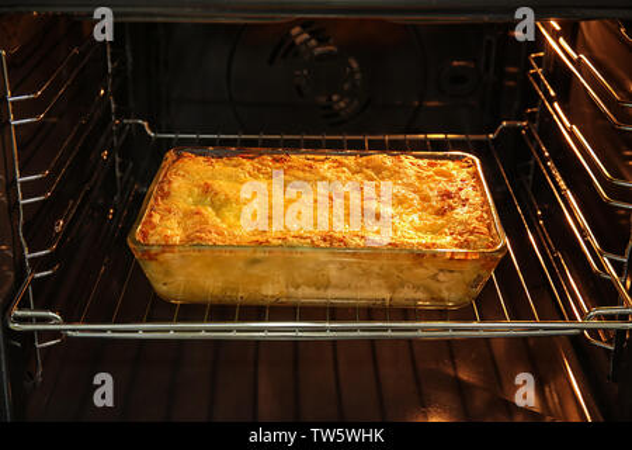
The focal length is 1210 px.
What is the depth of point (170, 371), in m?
1.044
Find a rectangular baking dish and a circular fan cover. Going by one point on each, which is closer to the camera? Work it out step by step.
Rectangular baking dish: pixel (316, 263), depth ≈ 103.0 cm
Circular fan cover: pixel (326, 76), depth ≈ 119.2 cm
Depths: 103.0 < 119.2
Answer: rectangular baking dish
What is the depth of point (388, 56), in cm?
119.7
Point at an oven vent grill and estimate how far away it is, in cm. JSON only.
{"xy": [322, 72], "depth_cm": 119.0}
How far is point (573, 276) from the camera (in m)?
1.117
